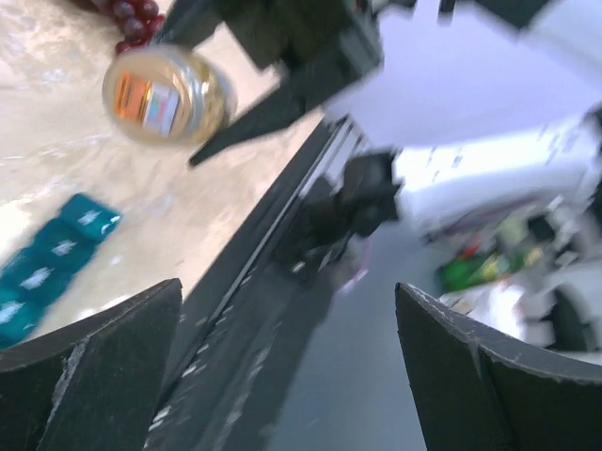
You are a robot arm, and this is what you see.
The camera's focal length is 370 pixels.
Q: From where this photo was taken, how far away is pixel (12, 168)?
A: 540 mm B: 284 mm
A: B
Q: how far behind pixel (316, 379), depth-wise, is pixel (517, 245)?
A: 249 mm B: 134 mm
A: A
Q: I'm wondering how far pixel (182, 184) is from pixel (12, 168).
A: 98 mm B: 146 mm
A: B
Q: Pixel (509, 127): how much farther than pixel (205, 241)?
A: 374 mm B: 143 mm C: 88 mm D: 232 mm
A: D
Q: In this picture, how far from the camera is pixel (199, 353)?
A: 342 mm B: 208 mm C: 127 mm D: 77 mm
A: A
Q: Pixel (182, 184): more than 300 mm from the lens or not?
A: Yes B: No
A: A
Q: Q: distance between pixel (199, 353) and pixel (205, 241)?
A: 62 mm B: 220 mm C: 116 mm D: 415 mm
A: C
